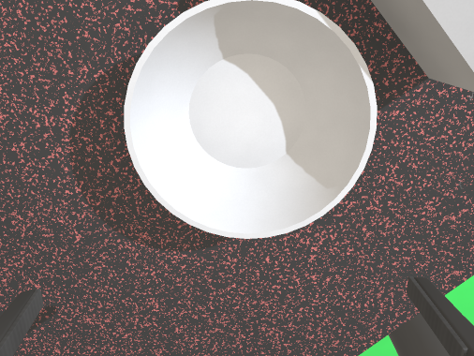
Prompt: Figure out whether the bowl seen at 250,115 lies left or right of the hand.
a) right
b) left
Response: a)

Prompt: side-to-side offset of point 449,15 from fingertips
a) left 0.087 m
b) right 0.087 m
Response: b)

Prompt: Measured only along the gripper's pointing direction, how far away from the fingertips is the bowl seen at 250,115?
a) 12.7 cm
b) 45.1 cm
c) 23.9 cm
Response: a)

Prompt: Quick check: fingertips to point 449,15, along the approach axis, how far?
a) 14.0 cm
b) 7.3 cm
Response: b)

